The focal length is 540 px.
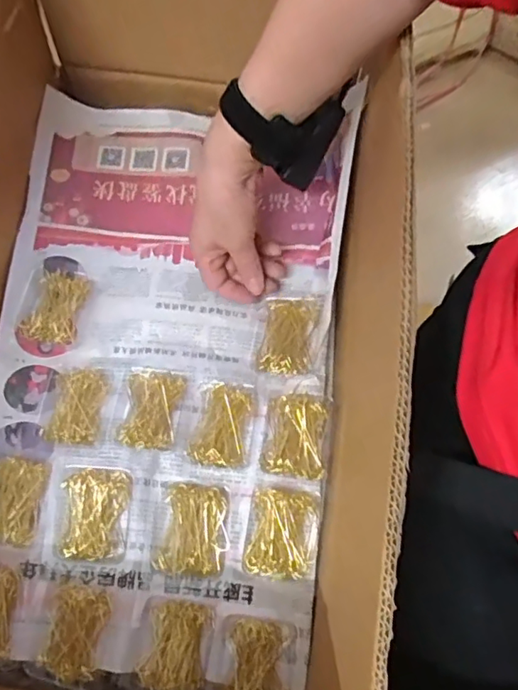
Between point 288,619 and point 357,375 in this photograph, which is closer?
point 288,619

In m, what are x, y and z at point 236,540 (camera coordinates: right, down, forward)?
(-0.020, 0.169, 0.441)

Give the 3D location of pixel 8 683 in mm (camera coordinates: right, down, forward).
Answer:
(-204, 277, 393)

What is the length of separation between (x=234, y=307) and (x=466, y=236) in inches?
37.05

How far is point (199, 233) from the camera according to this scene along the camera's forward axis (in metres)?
0.48

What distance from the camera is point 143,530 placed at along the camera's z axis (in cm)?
43.5

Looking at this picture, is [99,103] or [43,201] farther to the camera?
[99,103]

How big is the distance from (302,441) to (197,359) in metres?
0.13

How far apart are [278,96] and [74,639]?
17.09 inches

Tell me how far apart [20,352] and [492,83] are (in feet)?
4.42

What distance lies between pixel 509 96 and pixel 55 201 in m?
1.23

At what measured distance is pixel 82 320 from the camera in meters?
0.53

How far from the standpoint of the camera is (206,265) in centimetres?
50.7

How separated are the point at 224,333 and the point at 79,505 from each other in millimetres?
207

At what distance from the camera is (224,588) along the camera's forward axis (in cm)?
42.6

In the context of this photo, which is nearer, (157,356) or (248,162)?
(248,162)

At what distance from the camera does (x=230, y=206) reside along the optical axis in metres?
0.46

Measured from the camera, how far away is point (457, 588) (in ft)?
1.08

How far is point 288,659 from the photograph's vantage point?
1.322 ft

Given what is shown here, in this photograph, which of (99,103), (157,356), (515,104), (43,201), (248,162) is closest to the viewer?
(248,162)

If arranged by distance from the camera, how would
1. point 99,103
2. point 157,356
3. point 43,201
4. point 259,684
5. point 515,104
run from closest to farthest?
point 259,684
point 157,356
point 43,201
point 99,103
point 515,104

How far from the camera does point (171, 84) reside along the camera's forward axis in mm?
614

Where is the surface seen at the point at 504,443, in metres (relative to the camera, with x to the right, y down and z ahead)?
(0.148, 0.063, 0.337)
